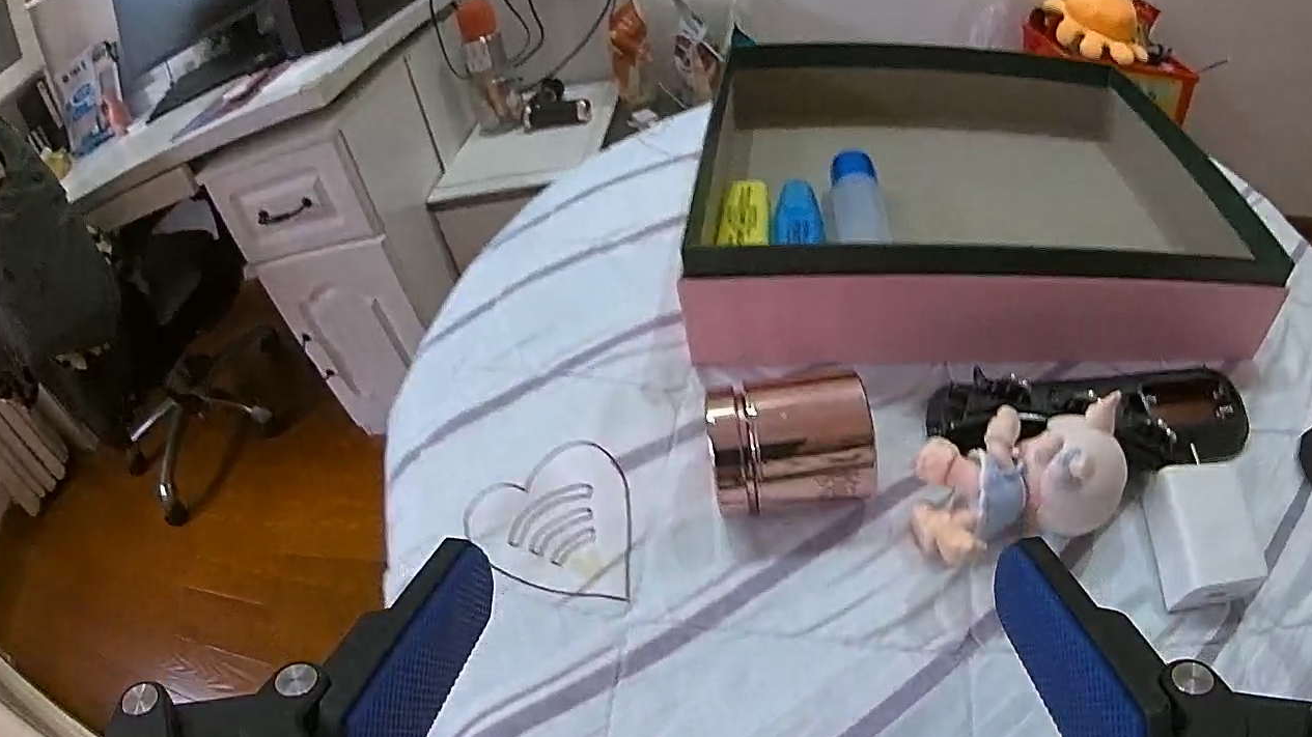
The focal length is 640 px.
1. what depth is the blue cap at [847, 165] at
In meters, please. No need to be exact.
0.33 m
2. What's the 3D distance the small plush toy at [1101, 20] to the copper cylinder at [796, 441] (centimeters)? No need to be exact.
116 cm
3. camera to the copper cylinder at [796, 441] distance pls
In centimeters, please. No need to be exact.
20 cm
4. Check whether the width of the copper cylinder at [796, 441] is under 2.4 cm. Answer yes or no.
no
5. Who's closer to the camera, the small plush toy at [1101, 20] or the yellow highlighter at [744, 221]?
the yellow highlighter
